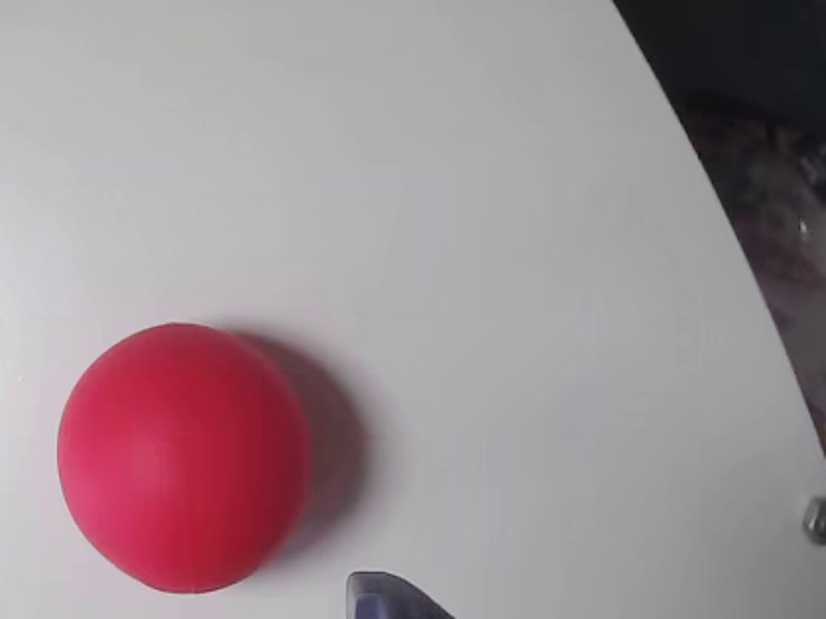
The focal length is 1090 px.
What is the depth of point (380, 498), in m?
0.29
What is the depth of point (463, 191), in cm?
28.6
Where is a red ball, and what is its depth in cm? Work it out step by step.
Position in the image: (187, 450)
Edges: (112, 346), (260, 567)
Size in pixels = √((260 − 112)² + (567 − 346)²) = 266 px
Real size ≈ 6.1 cm
Distance from the camera = focal length × real size ÷ size in pixels = 1090 × 6.1 ÷ 266 = 25.0 cm
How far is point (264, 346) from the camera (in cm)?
28.5
